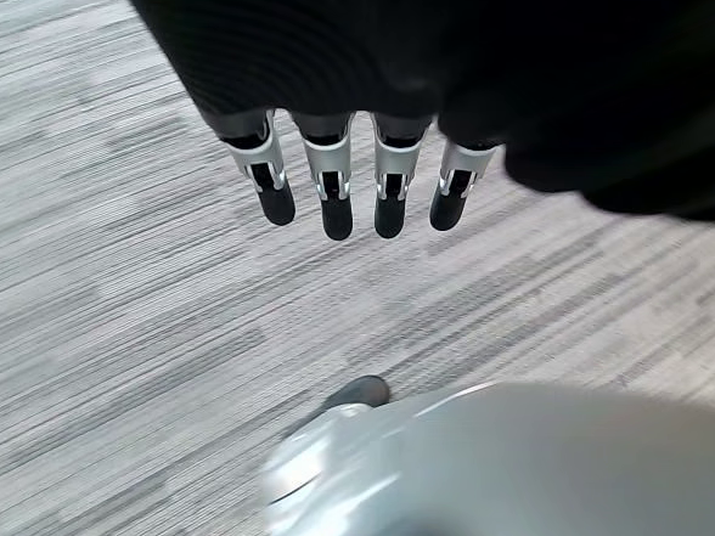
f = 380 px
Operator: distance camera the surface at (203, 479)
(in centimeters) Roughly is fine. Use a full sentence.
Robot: From the lens, the surface at (203, 479) is about 50 centimeters away.
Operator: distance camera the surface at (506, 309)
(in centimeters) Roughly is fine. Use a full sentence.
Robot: From the lens, the surface at (506, 309) is about 61 centimeters away.
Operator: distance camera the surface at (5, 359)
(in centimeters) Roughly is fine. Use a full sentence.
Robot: From the lens, the surface at (5, 359) is about 52 centimeters away.
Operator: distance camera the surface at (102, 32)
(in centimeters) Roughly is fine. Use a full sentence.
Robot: From the lens, the surface at (102, 32) is about 74 centimeters away.
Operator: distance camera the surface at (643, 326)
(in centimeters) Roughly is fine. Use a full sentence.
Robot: From the lens, the surface at (643, 326) is about 63 centimeters away.
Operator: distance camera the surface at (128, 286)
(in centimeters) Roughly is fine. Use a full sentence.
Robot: From the lens, the surface at (128, 286) is about 57 centimeters away.
